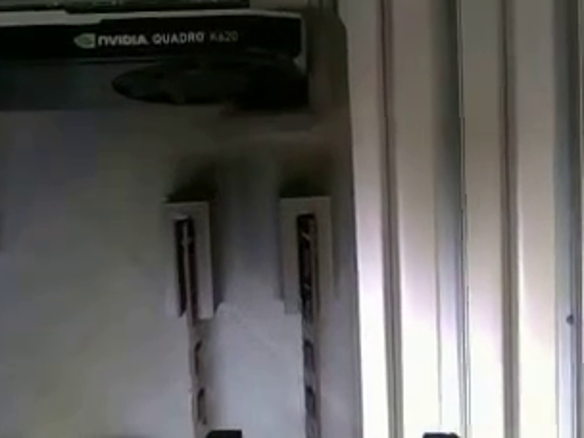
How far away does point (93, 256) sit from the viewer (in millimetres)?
243

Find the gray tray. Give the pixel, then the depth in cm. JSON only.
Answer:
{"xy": [50, 364], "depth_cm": 24.7}

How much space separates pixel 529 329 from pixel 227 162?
0.115 metres

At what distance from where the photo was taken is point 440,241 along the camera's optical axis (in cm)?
25.2

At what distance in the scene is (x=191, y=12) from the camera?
0.553ft

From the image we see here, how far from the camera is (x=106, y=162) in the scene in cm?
24.1

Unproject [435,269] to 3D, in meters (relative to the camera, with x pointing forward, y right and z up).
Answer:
(0.253, 0.047, -0.017)

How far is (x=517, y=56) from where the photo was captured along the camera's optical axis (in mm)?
247

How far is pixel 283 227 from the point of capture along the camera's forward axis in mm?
226

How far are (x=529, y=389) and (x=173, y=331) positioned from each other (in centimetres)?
12.1

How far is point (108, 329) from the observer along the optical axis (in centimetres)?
24.6

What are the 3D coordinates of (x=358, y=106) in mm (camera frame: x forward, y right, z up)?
(246, 21, 36)

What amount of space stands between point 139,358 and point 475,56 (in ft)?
0.481

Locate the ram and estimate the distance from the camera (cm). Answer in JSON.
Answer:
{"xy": [312, 323], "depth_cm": 24.1}

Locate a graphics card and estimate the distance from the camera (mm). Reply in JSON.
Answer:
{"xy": [110, 56], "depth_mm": 168}

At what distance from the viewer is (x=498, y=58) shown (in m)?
0.247

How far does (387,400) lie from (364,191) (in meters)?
0.071
